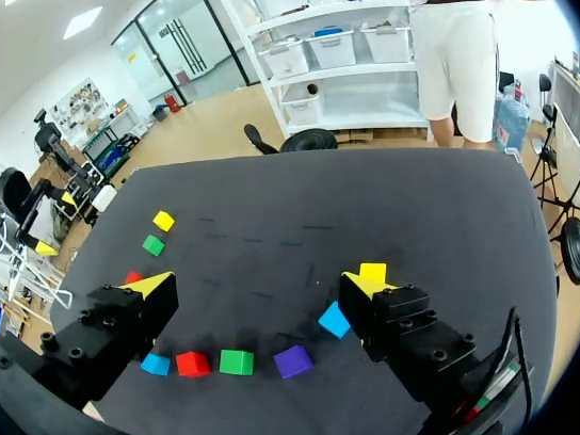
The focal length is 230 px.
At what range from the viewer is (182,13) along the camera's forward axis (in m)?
2.12

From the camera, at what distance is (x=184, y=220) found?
1.439 feet

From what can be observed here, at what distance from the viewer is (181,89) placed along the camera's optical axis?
11.555ft

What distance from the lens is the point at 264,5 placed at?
1226mm

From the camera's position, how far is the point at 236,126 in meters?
2.38

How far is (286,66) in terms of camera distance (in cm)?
118.5

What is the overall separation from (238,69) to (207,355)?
12.561 feet

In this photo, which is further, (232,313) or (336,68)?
(336,68)

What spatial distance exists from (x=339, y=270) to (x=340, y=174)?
7.00 inches

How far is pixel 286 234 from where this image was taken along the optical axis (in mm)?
345

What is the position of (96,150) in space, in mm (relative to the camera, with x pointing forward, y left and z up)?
(2835, 3491, 1141)

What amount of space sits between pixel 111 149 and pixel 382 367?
457.4 cm

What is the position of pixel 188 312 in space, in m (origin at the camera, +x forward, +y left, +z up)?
(0.302, 0.152, -0.152)

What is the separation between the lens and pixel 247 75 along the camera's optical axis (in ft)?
9.96

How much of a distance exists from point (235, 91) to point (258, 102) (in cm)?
109.2

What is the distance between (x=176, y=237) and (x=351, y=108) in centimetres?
161.8

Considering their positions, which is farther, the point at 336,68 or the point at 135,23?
the point at 135,23

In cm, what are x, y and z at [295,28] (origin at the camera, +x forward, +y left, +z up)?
(127.1, -9.2, 143.0)

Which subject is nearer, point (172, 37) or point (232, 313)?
point (232, 313)

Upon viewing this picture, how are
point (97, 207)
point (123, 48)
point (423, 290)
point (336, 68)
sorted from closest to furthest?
point (423, 290) → point (336, 68) → point (97, 207) → point (123, 48)

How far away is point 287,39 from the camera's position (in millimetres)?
1089

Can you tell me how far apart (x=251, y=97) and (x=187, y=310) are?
10.321ft

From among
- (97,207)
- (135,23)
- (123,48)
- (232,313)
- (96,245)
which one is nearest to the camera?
(232,313)
